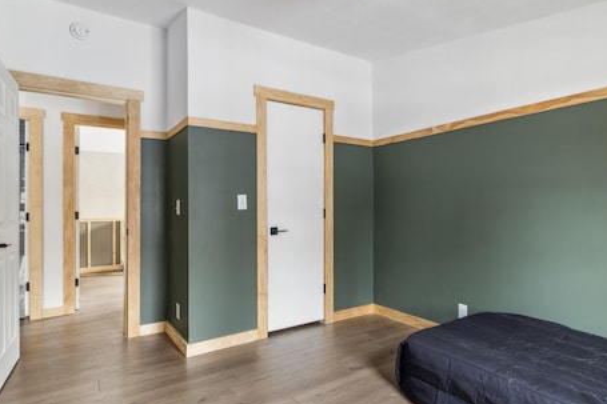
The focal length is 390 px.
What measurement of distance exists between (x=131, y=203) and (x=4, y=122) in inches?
41.9

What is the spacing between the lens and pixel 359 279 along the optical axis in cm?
408

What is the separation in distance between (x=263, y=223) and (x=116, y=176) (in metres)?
5.34

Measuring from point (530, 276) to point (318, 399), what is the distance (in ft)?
5.95

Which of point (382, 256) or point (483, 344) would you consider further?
point (382, 256)

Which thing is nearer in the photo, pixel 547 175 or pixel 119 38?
pixel 547 175

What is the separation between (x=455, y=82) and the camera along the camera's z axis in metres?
3.36

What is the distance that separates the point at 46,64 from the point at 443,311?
3.86 m

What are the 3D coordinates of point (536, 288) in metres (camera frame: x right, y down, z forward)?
(1.75, 0.65, 2.78)

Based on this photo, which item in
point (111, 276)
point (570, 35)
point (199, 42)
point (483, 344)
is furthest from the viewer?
point (111, 276)

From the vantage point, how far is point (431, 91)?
11.7ft

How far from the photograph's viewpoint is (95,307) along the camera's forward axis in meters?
4.61

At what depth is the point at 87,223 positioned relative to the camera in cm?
722

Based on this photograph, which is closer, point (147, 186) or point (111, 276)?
point (147, 186)

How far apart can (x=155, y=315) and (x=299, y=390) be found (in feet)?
5.77

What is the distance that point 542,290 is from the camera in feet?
9.04

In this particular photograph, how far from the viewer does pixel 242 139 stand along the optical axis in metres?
3.36

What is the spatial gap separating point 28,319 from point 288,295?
2.75 m

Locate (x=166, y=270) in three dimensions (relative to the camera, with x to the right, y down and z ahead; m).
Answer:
(-1.26, 0.63, 3.65)

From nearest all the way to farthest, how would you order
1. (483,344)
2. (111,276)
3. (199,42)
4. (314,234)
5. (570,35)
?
(483,344)
(570,35)
(199,42)
(314,234)
(111,276)

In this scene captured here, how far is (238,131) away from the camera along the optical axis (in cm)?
333

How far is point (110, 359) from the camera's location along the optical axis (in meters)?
3.03

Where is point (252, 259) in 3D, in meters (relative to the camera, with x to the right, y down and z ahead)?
(-0.43, 0.50, 3.39)
